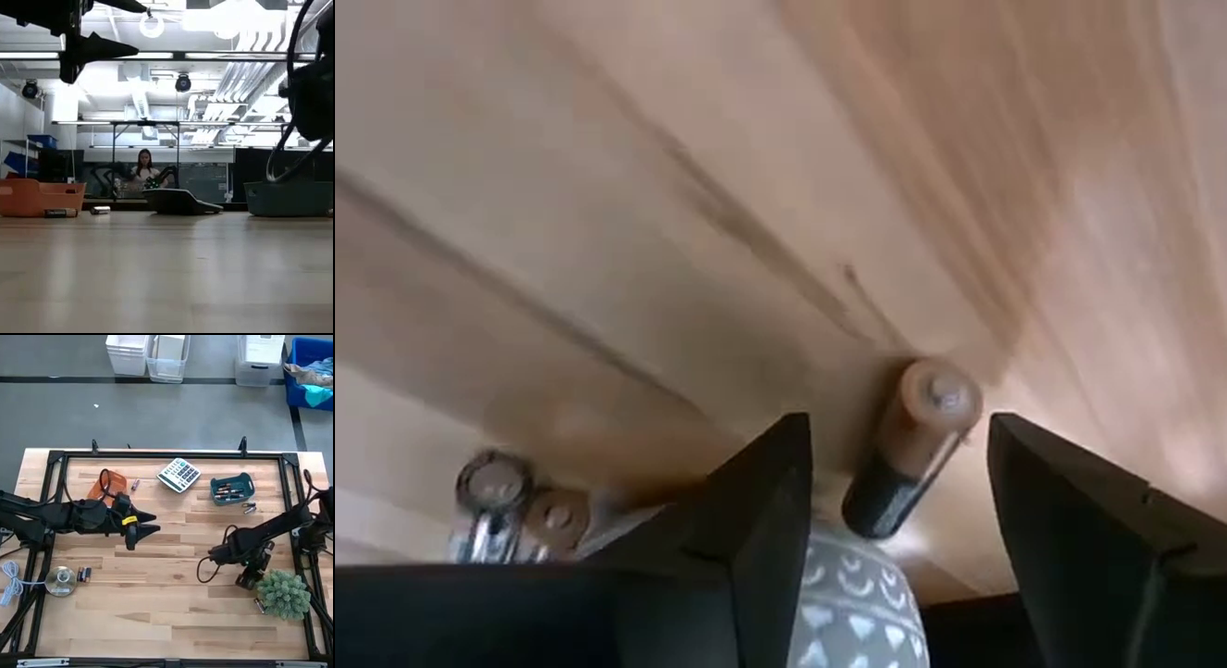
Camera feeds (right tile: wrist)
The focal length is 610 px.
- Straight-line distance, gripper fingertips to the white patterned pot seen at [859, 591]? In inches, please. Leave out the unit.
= 1.7
